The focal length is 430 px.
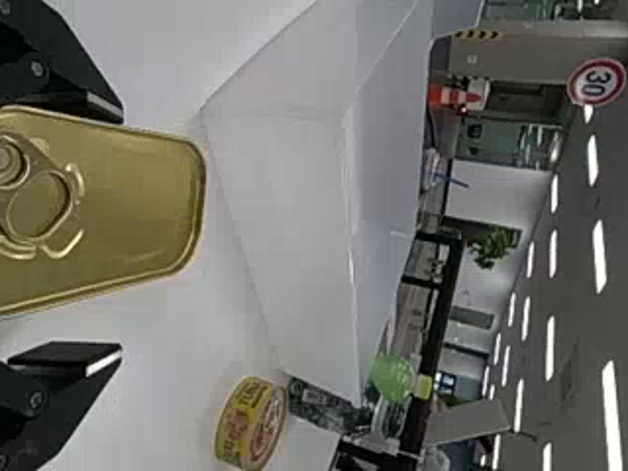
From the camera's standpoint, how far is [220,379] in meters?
0.34

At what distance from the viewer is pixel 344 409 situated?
0.47 meters

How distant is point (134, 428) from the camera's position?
0.802 ft

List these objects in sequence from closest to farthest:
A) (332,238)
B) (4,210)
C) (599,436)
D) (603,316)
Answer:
(4,210)
(332,238)
(599,436)
(603,316)

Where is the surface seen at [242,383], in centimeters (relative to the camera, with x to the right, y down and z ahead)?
(-6.2, 12.9, 36.8)

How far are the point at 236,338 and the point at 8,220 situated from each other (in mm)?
250

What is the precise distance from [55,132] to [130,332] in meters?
0.14

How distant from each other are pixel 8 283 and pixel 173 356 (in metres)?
0.17

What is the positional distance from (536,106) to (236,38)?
9508 millimetres

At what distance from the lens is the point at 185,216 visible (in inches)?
6.86

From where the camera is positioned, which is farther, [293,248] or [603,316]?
[603,316]

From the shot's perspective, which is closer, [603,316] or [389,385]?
[389,385]

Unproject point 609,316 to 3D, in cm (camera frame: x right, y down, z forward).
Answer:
(320.8, 88.7, 461.4)

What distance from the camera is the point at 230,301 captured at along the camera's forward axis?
1.064ft

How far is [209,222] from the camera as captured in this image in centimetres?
27.8

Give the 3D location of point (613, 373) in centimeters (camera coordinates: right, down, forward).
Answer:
(302.8, 140.3, 429.8)

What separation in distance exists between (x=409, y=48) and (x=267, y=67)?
0.711 ft

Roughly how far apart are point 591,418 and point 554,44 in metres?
5.28

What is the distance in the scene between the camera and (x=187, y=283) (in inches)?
10.58

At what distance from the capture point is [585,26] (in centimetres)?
639.2

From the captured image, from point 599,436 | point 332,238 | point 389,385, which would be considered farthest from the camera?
point 599,436

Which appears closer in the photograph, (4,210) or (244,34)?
(4,210)

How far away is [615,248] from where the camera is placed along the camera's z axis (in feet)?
16.14
